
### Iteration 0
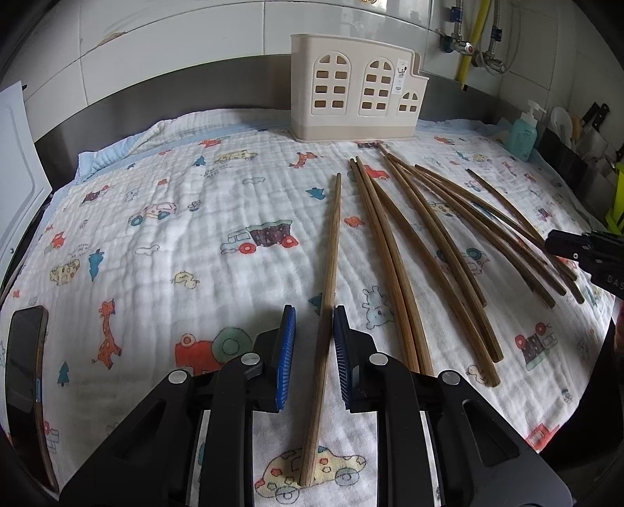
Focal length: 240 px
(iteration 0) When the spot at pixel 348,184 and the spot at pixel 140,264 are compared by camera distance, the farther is the spot at pixel 348,184.

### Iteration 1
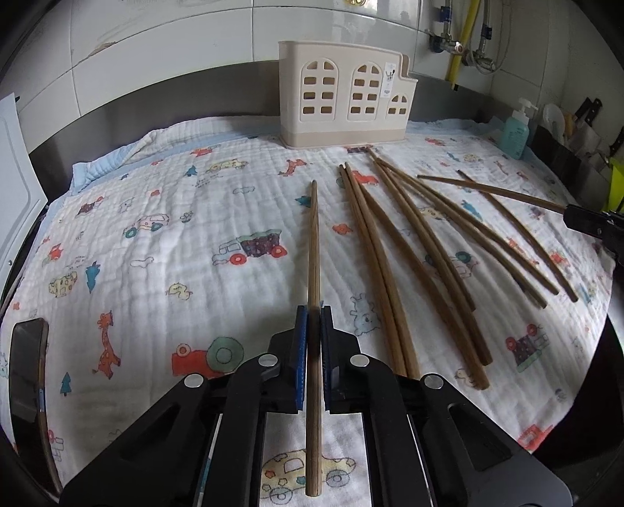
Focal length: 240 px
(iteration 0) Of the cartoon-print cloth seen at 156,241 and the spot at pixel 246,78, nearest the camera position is the cartoon-print cloth seen at 156,241.

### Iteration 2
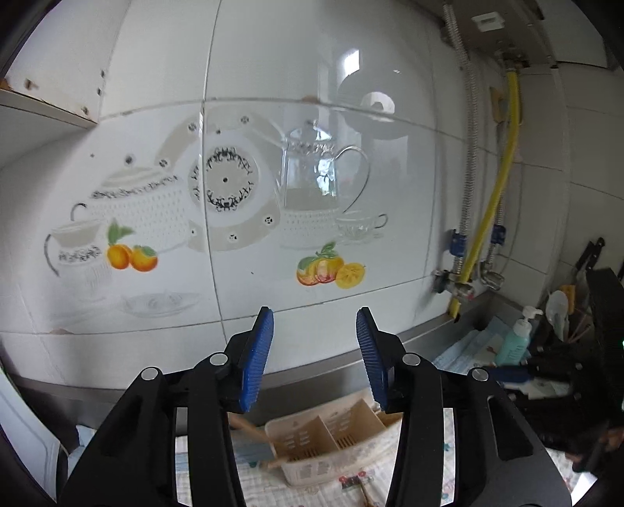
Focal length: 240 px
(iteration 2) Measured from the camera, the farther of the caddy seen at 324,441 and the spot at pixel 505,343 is the spot at pixel 505,343.

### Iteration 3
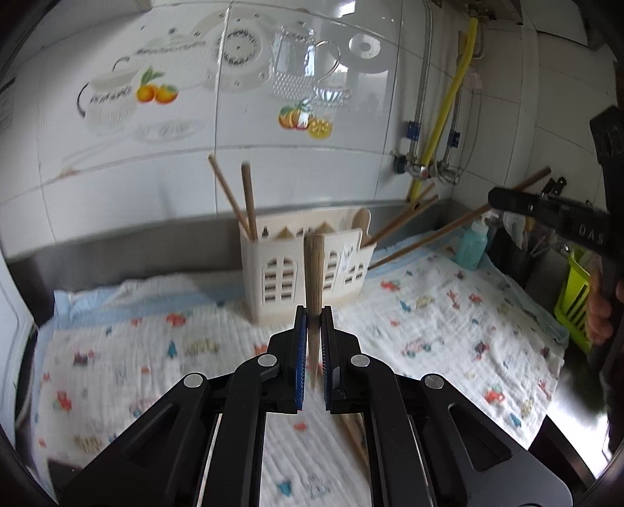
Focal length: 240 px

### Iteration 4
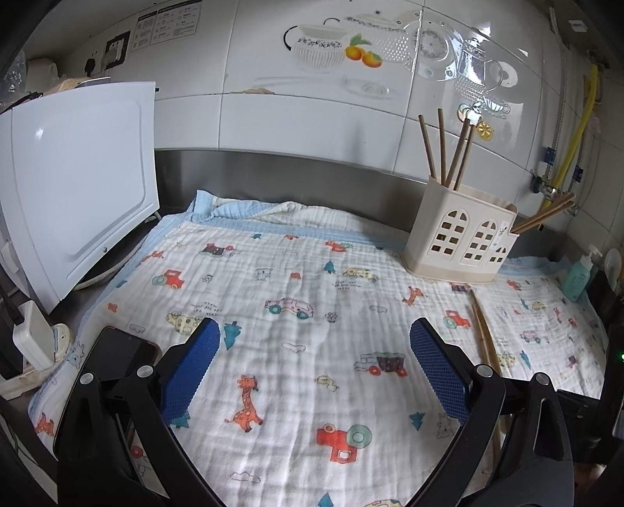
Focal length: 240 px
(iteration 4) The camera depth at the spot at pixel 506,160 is 37 centimeters.
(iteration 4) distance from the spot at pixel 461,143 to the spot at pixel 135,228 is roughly 50 centimeters
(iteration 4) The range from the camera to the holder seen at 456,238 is 30 centimeters.
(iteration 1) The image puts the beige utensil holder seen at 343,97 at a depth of 25 centimeters.
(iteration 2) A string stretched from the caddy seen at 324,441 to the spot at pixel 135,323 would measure 28 centimeters.
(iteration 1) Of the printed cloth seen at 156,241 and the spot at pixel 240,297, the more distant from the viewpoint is the printed cloth seen at 156,241.
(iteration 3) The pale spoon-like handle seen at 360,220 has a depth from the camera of 37 centimeters.
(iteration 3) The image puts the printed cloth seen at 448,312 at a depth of 39 centimeters.
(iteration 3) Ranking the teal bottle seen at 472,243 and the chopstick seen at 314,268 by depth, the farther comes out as the teal bottle.
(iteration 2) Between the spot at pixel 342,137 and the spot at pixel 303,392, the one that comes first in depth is the spot at pixel 342,137.
